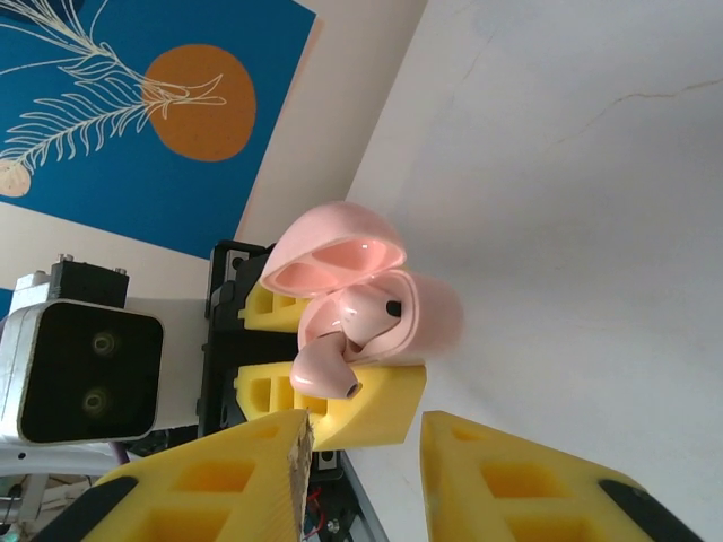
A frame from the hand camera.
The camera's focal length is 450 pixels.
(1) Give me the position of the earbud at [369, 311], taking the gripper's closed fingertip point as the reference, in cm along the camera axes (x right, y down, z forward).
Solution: (0.1, -2.5, 0.6)
